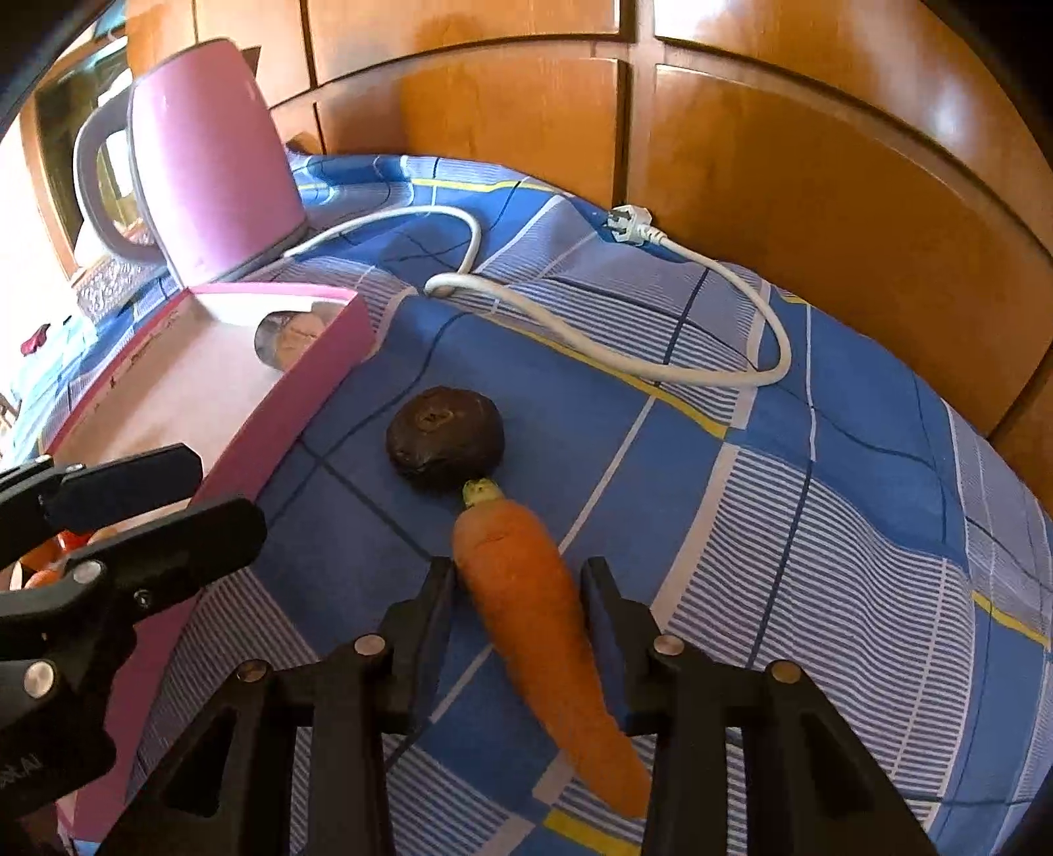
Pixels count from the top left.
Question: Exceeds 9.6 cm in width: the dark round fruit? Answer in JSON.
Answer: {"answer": false}

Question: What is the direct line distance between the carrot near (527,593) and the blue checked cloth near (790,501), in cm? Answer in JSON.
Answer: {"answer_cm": 11.3}

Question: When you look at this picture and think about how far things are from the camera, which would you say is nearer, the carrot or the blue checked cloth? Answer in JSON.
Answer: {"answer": "carrot"}

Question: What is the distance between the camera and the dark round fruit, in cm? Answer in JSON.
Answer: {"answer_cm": 13.5}

